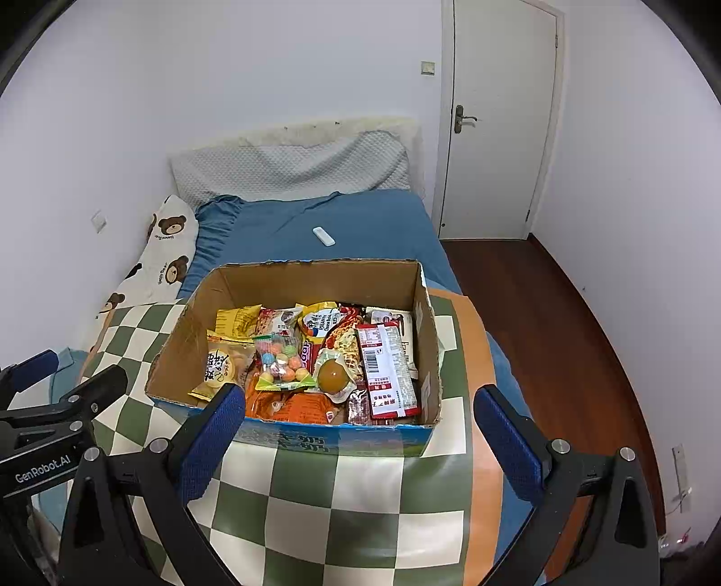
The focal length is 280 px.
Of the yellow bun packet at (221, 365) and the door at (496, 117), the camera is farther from the door.
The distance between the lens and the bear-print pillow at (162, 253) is 106.3 centimetres.
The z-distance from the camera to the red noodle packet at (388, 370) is 33.4 centimetres.
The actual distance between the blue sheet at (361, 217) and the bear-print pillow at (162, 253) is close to 98.2 centimetres.
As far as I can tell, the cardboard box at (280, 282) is 42.3 centimetres from the camera.
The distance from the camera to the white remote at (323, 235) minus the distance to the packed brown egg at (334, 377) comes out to 90.3 centimetres.
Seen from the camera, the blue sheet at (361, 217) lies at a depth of 131.6 centimetres.
